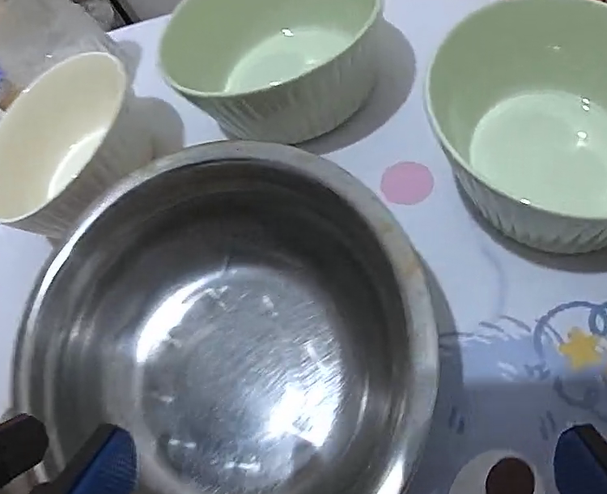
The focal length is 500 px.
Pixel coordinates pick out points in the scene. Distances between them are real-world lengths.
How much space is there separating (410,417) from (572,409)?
0.076 m

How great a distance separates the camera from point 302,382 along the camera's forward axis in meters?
0.200

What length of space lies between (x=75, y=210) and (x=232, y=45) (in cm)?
12.8

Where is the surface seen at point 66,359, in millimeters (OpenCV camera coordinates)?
(-108, 49, 203)

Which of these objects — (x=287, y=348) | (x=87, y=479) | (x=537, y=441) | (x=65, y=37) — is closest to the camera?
(x=87, y=479)

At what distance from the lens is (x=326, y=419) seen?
191mm

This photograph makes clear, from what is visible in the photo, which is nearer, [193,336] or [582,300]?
[582,300]

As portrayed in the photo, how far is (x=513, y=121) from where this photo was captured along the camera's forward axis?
219mm

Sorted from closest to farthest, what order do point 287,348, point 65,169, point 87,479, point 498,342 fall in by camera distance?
point 87,479 < point 498,342 < point 287,348 < point 65,169

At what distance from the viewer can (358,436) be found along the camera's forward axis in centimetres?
18.3

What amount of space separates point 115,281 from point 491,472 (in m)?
0.182

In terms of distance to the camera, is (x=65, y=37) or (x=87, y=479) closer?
(x=87, y=479)

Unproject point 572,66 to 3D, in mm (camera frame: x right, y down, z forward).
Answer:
(121, -86, 194)

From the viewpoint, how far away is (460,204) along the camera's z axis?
21.1 cm

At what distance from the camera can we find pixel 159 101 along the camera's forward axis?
0.300 m

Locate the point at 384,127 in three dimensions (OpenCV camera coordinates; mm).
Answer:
(39, -60, 240)

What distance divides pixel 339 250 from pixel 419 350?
0.059m

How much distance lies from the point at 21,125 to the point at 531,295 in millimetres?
302

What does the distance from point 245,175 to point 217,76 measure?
0.335 ft

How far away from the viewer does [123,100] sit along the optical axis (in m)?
0.228

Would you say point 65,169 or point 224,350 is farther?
point 65,169

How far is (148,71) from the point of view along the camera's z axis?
31.8cm

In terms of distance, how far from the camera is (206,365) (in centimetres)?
21.7
